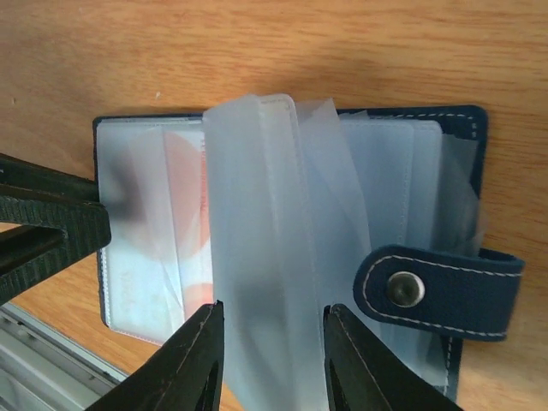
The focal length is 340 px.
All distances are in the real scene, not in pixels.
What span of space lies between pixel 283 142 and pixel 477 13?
0.211ft

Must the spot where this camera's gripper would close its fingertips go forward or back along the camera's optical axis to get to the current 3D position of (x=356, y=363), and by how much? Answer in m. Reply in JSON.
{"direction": "back", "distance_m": 0.027}

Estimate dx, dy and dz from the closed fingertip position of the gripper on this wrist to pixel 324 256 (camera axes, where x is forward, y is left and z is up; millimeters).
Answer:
(11, -16, 17)

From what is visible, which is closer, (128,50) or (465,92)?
(465,92)

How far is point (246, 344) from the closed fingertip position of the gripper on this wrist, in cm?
2.0

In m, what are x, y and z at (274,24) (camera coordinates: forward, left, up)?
(0.117, -0.001, 0.062)

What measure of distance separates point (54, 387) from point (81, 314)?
0.063 meters

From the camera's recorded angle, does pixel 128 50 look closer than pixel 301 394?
No

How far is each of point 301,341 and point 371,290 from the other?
0.029 metres

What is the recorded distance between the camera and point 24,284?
114mm

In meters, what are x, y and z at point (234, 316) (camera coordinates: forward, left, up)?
(0.111, 0.012, -0.037)

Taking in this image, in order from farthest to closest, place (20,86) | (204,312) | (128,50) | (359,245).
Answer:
(20,86) → (128,50) → (359,245) → (204,312)

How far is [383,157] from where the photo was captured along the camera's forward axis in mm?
100

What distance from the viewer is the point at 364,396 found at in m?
0.065

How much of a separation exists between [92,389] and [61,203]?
0.147 meters

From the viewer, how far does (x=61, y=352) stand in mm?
224

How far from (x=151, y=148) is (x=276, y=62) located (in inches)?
2.37

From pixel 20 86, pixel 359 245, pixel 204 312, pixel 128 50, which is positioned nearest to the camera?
pixel 204 312

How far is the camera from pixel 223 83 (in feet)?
0.422

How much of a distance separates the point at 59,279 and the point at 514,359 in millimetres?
213

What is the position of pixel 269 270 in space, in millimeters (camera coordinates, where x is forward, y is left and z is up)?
(101, 1, -20)

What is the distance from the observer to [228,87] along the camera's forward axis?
12.8 cm

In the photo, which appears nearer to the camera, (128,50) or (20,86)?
(128,50)

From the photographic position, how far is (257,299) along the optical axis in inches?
4.10

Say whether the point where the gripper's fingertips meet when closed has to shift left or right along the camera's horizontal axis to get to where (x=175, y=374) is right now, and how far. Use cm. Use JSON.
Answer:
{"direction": "left", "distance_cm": 1.8}

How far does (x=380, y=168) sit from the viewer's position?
101 millimetres

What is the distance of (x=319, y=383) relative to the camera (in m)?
0.102
